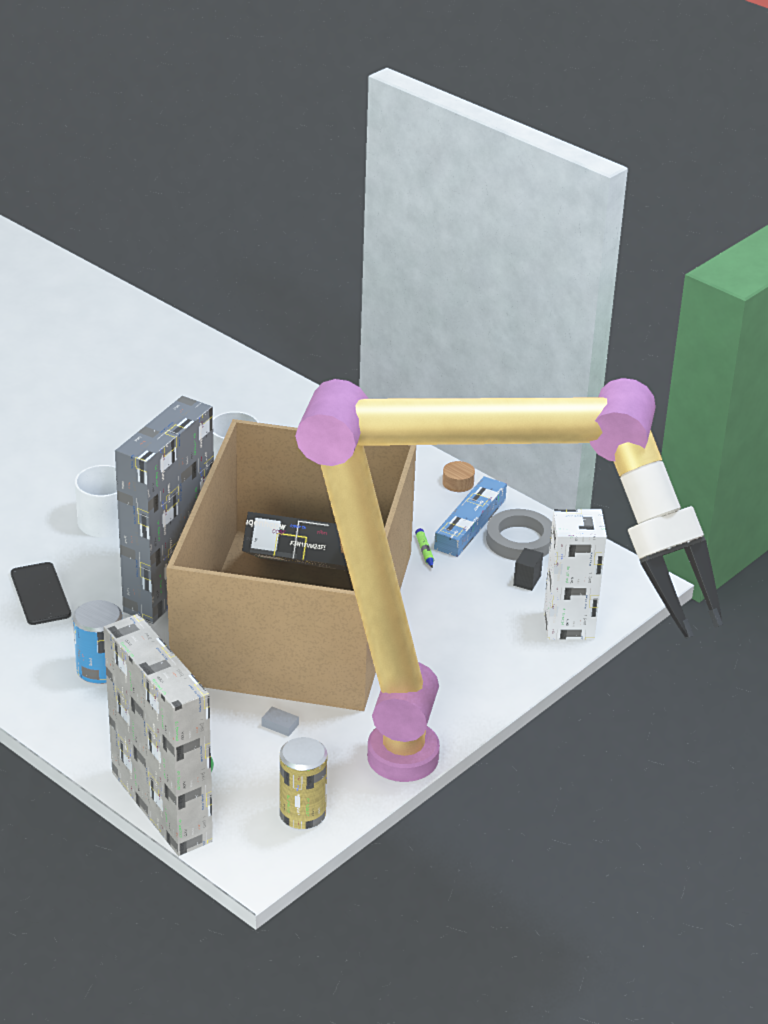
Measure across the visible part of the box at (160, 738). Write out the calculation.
Real size ≈ 30.3 cm
Edge pixels: (154, 631), (167, 842)
Apparent size = √((167 - 154)² + (842 - 631)²) = 211 px
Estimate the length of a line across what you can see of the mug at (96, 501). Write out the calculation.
Real size ≈ 12.0 cm
Edge pixels: (94, 466), (98, 536)
Apparent size = √((98 - 94)² + (536 - 466)²) = 70 px
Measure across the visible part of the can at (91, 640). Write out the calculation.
Real size ≈ 12.4 cm
Edge pixels: (82, 678), (101, 600)
Apparent size = √((101 - 82)² + (678 - 600)²) = 80 px
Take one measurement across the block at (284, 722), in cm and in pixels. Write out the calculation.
Real size ≈ 5.2 cm
Edge pixels: (264, 715), (296, 727)
Apparent size = √((296 - 264)² + (727 - 715)²) = 34 px
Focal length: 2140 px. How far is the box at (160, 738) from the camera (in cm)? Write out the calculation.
Depth = focal length · real size / apparent size = 2140 · 30.3 / 211 = 307.3 cm
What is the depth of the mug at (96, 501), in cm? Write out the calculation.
Depth = focal length · real size / apparent size = 2140 · 12.0 / 70 = 366.9 cm
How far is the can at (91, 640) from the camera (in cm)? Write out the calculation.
Depth = focal length · real size / apparent size = 2140 · 12.4 / 80 = 331.7 cm
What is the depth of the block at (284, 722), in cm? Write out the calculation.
Depth = focal length · real size / apparent size = 2140 · 5.2 / 34 = 327.3 cm
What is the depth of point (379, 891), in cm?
414.6
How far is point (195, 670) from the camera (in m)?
3.225
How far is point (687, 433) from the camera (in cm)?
469.6
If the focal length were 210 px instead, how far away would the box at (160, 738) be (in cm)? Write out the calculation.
Depth = focal length · real size / apparent size = 210 · 30.3 / 211 = 30.2 cm
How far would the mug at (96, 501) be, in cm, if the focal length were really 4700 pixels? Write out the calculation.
Depth = focal length · real size / apparent size = 4700 · 12.0 / 70 = 805.7 cm
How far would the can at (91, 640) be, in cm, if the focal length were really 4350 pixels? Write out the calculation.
Depth = focal length · real size / apparent size = 4350 · 12.4 / 80 = 674.2 cm
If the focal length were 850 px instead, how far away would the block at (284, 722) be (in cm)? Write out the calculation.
Depth = focal length · real size / apparent size = 850 · 5.2 / 34 = 130.0 cm
